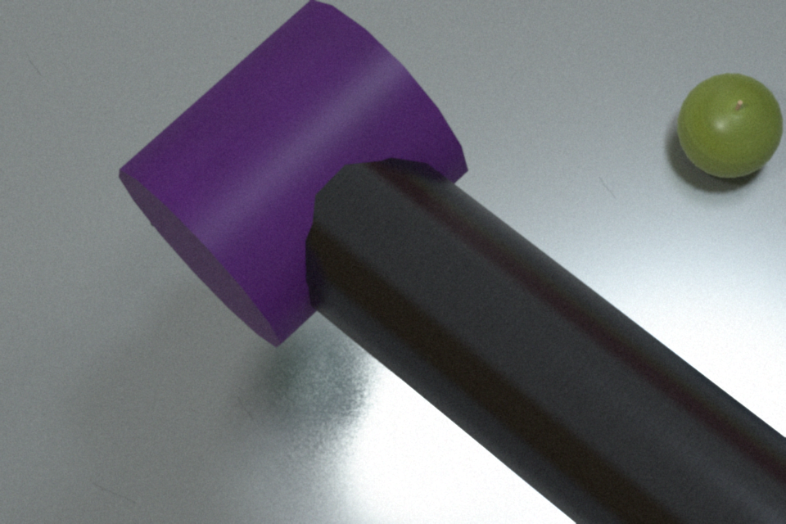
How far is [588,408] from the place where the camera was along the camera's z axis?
612 millimetres

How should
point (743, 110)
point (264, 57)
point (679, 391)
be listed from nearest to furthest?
point (679, 391) → point (264, 57) → point (743, 110)

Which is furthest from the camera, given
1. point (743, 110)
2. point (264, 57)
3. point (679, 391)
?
point (743, 110)

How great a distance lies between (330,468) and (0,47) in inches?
12.94

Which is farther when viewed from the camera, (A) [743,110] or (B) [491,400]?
(A) [743,110]

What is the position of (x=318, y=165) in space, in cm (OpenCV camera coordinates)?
(-2.5, -3.2, 65.4)

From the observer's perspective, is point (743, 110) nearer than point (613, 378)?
No

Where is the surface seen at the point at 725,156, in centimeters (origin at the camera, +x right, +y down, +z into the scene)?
(18.9, -6.0, 111.6)

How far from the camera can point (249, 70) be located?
67.5cm

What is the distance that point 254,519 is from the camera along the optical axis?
110.7cm

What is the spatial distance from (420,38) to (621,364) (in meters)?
0.596

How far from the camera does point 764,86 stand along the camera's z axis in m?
1.128

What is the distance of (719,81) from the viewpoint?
1123 millimetres

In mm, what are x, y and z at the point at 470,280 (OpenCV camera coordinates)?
(25, 6, 634)

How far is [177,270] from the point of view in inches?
45.20

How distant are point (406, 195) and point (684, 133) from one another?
506 mm

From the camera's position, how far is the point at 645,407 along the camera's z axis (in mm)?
609

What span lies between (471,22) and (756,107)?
185mm

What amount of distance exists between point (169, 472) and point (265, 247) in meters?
0.488

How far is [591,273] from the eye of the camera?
3.754 ft

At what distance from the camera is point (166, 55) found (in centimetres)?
118.5

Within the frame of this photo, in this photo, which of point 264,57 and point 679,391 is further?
point 264,57
